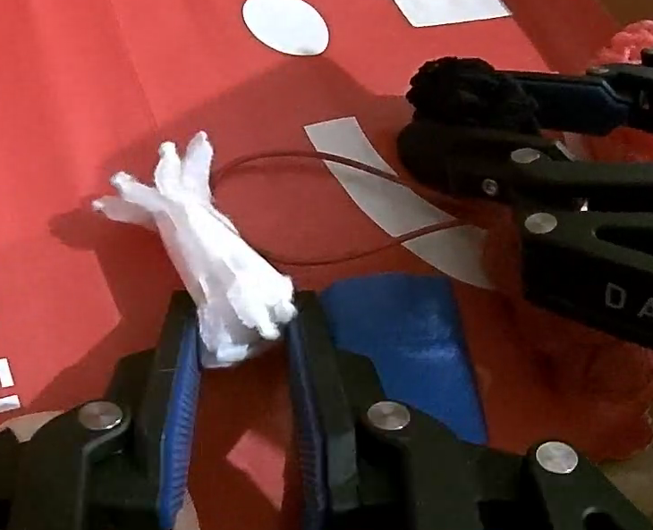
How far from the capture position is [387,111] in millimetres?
176

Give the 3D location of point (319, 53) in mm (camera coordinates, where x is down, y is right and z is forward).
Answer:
(-70, -1, 175)

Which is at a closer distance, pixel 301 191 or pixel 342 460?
pixel 342 460

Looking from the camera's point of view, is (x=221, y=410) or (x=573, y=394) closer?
(x=221, y=410)

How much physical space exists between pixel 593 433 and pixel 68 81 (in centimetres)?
19.2

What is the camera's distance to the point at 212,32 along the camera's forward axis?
162 millimetres

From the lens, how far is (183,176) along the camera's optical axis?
0.406 feet

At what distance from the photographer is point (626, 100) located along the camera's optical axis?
0.15 metres

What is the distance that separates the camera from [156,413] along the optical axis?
0.08m

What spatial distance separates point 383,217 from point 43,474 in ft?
0.38

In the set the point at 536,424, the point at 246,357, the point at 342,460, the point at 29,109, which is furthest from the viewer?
the point at 536,424

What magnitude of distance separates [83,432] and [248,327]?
0.04 metres

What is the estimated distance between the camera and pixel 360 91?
175 mm

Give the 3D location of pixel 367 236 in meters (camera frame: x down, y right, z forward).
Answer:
(-0.008, 0.011, 0.153)

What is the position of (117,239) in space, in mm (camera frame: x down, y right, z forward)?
(-6, -51, 129)

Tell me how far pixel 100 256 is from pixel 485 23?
186 millimetres

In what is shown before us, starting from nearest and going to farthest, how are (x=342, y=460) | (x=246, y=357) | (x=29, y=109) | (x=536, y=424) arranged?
(x=342, y=460) → (x=246, y=357) → (x=29, y=109) → (x=536, y=424)

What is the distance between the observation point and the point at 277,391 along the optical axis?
0.424ft

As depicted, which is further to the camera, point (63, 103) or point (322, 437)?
point (63, 103)

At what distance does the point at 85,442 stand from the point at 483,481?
57mm

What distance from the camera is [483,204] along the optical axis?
0.559ft

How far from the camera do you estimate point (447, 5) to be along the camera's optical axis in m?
0.21

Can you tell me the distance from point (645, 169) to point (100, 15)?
0.16m
